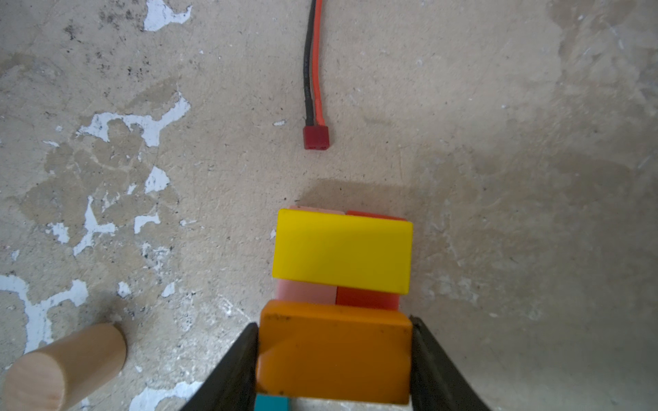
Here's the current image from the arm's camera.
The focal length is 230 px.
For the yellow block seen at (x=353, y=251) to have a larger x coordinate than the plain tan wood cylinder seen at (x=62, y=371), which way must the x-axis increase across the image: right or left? right
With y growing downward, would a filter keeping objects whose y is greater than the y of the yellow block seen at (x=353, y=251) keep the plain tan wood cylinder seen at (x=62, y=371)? yes
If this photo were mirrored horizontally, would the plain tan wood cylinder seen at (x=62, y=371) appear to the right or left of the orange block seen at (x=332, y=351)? right
